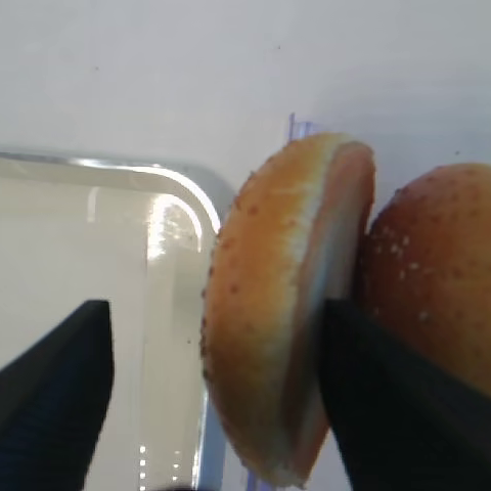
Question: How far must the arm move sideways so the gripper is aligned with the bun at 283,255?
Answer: Right 1.4 centimeters.

